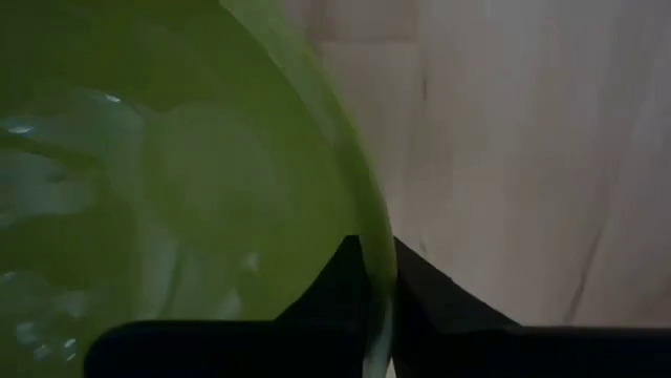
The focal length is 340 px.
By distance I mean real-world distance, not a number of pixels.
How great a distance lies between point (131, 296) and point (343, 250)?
109 millimetres

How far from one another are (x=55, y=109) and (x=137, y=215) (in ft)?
0.159

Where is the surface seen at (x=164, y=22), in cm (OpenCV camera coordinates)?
(-5.7, -5.5, 11.1)

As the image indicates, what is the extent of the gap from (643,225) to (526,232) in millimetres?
48

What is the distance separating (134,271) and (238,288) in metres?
0.045

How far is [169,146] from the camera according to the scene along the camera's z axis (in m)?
0.131

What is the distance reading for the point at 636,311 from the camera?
0.160 m

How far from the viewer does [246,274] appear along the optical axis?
14.1 cm

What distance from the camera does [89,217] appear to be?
13.9cm

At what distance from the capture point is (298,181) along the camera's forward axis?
12.5 cm

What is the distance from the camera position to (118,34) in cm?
11.5

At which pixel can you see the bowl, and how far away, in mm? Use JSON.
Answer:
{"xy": [333, 282], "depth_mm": 73}

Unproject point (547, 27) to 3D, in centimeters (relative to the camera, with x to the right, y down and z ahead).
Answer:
(8.0, -6.2, 12.9)

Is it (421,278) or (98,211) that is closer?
(421,278)

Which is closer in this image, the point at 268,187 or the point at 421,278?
the point at 421,278

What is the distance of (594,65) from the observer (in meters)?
0.131

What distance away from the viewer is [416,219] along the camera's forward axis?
0.522 feet

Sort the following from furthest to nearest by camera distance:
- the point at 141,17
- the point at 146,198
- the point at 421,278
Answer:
the point at 146,198 → the point at 141,17 → the point at 421,278
